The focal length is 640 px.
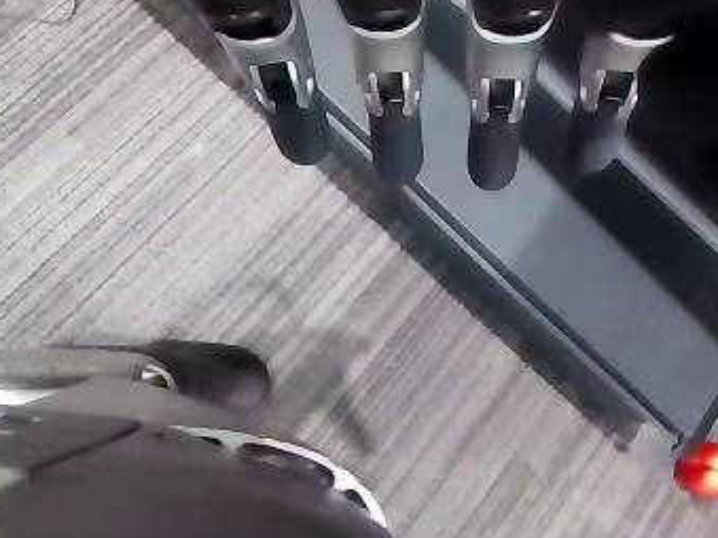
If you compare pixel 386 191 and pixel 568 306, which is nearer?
pixel 568 306

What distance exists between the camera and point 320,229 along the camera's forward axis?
24.49 inches

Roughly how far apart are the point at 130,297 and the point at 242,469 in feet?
1.41

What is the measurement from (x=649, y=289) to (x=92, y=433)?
0.44 metres

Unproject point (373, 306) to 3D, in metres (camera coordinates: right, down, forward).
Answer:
(0.016, 0.035, 0.616)

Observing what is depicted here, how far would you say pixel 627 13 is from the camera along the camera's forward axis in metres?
0.07

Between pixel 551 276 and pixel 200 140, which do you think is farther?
pixel 200 140

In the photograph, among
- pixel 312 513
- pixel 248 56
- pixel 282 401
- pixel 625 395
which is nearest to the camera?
pixel 248 56

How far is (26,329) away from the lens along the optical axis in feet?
1.86

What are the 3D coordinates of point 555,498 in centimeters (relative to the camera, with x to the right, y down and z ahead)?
(19.7, 23.1, 61.2)

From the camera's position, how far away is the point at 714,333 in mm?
509

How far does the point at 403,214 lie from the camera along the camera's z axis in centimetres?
63.6

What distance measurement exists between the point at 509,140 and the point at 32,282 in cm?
51.0

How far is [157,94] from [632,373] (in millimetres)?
472

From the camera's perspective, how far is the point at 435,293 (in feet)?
2.06

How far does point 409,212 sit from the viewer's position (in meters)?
0.64

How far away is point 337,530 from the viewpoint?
0.16 m

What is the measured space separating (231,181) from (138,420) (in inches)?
16.18

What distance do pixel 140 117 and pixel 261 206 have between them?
122 millimetres

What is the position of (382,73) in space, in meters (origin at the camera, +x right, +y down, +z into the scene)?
(0.006, -0.043, 0.149)

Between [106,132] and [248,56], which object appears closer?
[248,56]

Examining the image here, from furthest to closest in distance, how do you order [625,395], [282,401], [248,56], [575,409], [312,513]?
[575,409], [282,401], [625,395], [312,513], [248,56]

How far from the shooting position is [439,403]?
60.9 centimetres
